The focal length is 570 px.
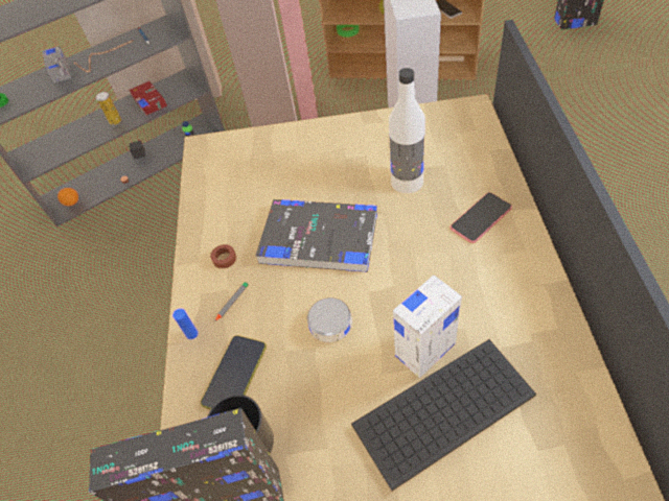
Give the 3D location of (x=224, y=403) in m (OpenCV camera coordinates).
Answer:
(-0.181, 0.252, 0.944)

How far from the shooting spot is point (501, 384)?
0.986 metres

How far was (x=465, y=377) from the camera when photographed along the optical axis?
999 mm

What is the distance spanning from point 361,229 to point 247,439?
0.588 metres

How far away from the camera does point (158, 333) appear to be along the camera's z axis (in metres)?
2.111

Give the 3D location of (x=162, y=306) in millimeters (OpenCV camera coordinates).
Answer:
(-649, 212, 2182)

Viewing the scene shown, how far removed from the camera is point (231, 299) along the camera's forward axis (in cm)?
116.2

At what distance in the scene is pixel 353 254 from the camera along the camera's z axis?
117.8cm

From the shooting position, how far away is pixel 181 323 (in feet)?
3.531

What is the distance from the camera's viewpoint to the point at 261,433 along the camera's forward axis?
913 millimetres

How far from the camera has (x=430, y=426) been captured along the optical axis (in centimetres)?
95.3

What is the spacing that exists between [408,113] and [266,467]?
71.2cm

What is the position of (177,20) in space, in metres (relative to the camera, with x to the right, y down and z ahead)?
(-0.639, -0.938, 2.344)

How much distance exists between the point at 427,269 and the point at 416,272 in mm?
23

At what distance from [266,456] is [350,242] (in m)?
0.493

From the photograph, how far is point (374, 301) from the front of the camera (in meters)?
1.135

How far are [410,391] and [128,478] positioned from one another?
482mm

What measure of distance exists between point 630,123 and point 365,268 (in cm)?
195.5
